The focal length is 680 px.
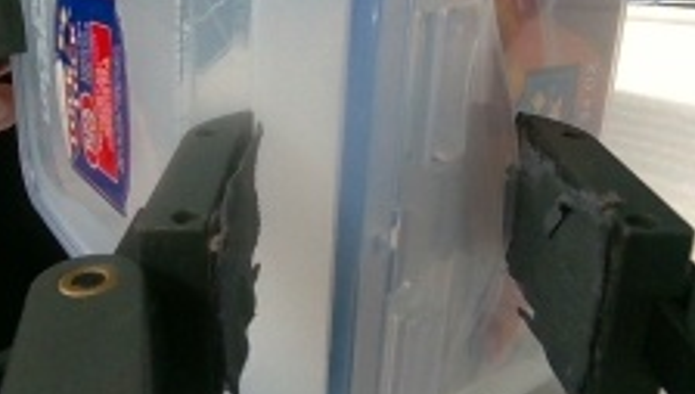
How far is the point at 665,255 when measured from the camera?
7.3 cm

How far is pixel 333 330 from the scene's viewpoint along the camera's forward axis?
0.092 meters

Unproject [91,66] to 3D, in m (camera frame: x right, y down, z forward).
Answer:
(-0.074, -0.037, 0.188)

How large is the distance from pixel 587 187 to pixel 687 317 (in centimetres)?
1.7

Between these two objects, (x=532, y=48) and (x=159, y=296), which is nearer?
(x=159, y=296)

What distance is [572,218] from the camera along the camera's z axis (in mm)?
82

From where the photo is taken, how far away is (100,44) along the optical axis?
0.179 m

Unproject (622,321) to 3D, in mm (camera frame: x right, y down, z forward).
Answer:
(30, 13, 76)

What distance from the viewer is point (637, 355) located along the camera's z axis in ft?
0.255

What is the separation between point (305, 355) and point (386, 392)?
0.012 m

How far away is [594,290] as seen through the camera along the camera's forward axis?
7.7 cm

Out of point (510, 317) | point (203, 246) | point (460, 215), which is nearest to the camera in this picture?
point (203, 246)

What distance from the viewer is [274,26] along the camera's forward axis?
93 millimetres

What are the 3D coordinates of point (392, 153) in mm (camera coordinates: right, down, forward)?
(5, -5, 83)

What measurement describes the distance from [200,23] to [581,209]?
76 millimetres

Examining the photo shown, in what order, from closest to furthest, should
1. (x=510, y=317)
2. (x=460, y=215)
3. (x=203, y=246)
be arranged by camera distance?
(x=203, y=246), (x=460, y=215), (x=510, y=317)

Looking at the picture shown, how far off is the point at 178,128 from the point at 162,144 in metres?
0.016

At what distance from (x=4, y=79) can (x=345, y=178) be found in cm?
23.5

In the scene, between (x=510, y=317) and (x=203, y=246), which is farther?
(x=510, y=317)

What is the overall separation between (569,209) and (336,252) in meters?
0.029

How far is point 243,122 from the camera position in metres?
0.098

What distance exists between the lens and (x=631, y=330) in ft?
0.251

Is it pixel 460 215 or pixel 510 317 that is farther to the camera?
pixel 510 317
